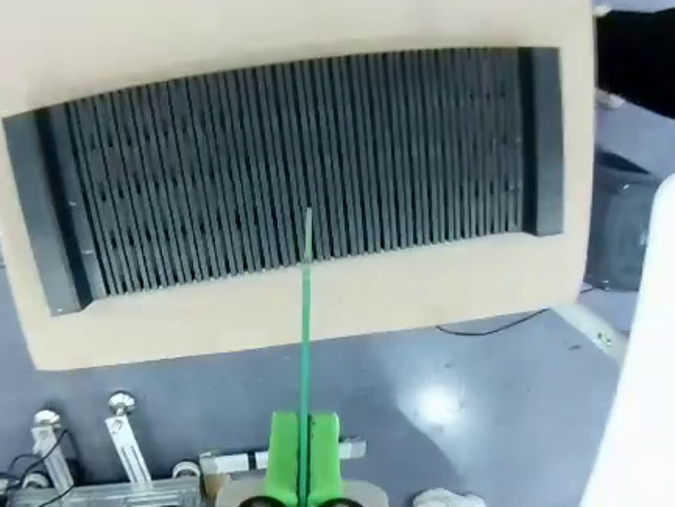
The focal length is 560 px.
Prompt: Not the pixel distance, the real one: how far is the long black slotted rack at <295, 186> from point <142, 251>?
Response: 5.8 inches

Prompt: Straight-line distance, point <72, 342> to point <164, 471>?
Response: 49.6 inches

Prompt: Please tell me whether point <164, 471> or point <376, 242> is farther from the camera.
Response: Point <164, 471>

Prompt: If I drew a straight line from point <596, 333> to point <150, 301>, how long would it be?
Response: 27.7 inches

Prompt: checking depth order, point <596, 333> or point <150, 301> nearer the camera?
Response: Point <150, 301>

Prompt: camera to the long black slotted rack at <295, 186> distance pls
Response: 18.9 inches

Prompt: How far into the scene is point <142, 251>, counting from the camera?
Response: 18.7 inches

